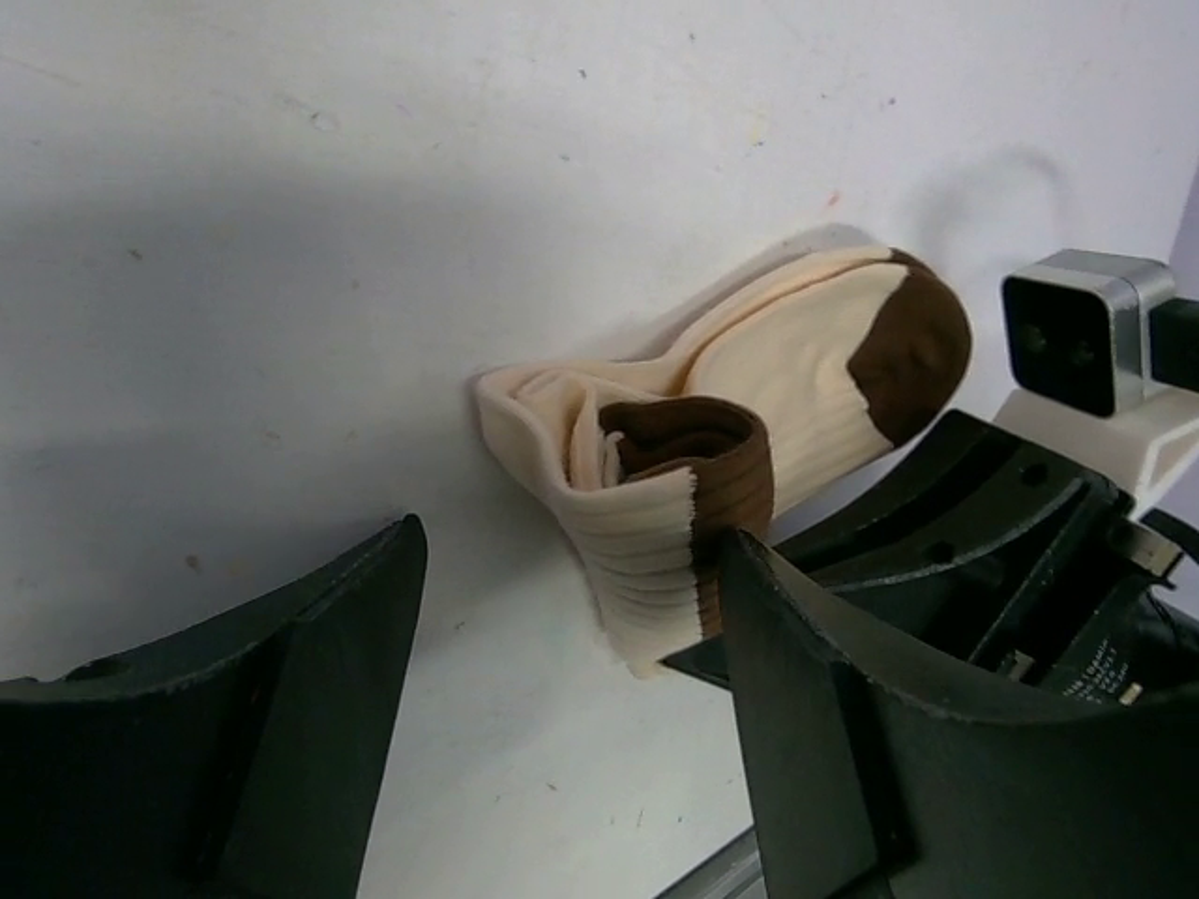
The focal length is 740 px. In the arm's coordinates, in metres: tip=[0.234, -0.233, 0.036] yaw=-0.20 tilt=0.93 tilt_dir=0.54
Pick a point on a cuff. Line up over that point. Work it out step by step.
Cuff: pixel (697, 471)
Where the gripper would land: (567, 541)
Gap right in the picture ≈ 0.015 m
Gap up in the picture ≈ 0.017 m
Picture right, in the arm's axes = (cos(yaw), sin(yaw)) = (cos(-0.20), sin(-0.20)) = (0.980, -0.199)
Picture up, in the arm's axes = (-sin(yaw), cos(yaw)) = (0.199, 0.980)
Move = gap right × picture right + gap up × picture up = 0.015 × (0.980, -0.199) + 0.017 × (0.199, 0.980) = (0.018, 0.014) m
Goal = tip + move = (0.234, -0.233) + (0.018, 0.014) = (0.252, -0.219) m
Length of the move = √(0.018² + 0.014²) = 0.023 m
Already lined up (within 0.02 m)? 0.023 ≥ 0.02, so no
